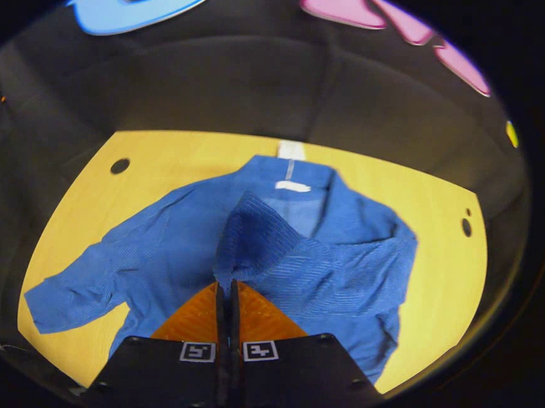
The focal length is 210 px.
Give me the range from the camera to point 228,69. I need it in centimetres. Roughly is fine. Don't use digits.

twenty-seven centimetres

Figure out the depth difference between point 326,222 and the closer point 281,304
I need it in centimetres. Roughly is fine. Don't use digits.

eight centimetres

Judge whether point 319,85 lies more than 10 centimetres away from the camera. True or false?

true

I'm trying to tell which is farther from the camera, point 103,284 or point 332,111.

point 332,111

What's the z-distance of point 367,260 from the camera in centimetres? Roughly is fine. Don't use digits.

twenty-seven centimetres

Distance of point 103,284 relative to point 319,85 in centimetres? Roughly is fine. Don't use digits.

fifty-two centimetres

